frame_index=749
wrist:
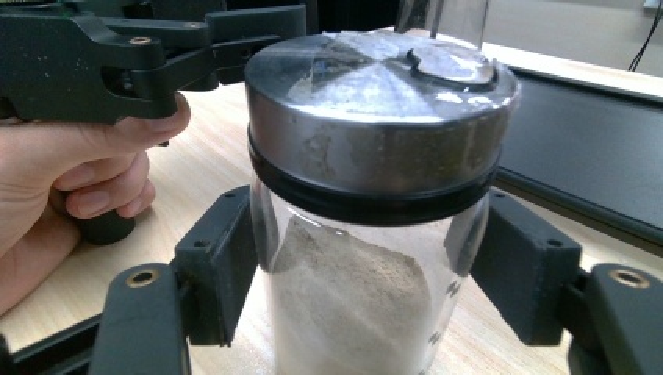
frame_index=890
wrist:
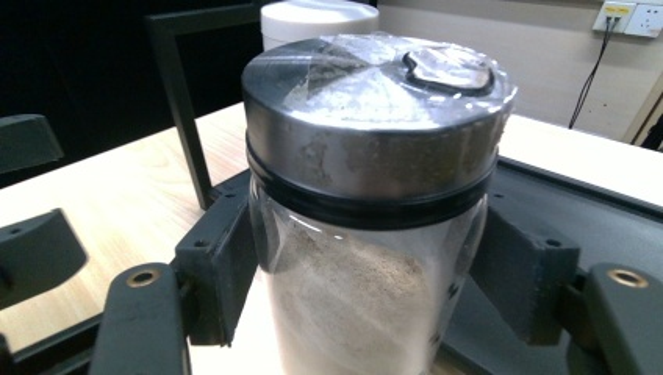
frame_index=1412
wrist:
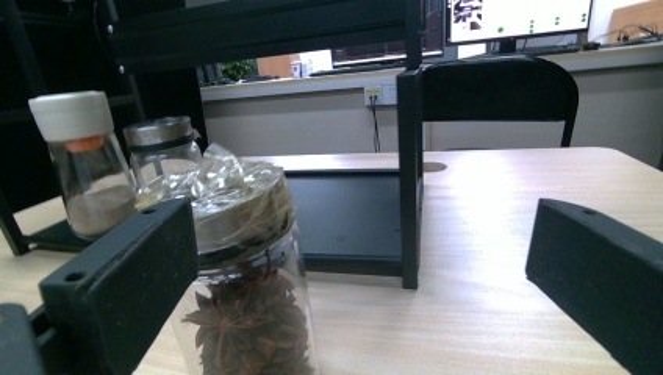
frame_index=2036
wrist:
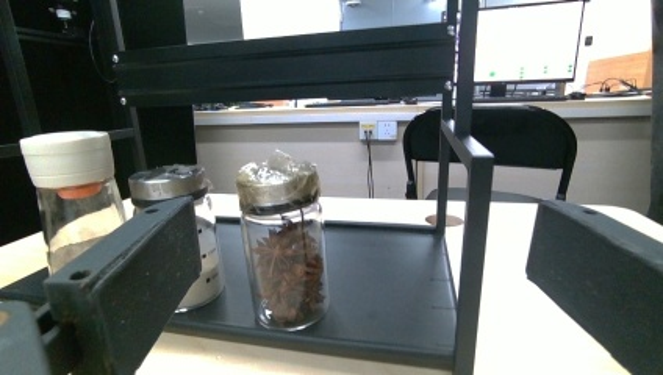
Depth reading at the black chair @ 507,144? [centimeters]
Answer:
98.8
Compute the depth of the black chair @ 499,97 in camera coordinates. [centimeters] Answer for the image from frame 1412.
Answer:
98.7
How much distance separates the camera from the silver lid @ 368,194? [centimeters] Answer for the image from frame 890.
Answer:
5.3
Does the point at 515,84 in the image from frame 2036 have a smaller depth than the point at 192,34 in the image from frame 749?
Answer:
no
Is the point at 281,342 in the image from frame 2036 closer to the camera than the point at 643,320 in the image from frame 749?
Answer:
no
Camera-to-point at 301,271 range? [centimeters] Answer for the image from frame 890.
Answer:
6.6
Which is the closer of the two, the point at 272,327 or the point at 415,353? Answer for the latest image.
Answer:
point at 415,353
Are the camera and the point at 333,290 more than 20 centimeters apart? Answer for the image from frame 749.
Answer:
no
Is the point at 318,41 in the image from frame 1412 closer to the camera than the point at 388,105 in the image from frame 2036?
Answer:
yes
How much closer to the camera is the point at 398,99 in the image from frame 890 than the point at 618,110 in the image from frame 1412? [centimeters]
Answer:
138.4
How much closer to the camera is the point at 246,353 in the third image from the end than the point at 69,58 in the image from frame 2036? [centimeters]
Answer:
123.2
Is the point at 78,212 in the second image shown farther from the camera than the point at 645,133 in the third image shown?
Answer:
no
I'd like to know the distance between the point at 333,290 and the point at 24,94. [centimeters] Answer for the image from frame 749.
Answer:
10.7
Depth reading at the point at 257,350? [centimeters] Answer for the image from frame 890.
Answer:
16.7
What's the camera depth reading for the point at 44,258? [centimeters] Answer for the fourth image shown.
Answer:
42.1
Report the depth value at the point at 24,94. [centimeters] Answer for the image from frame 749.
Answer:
9.9
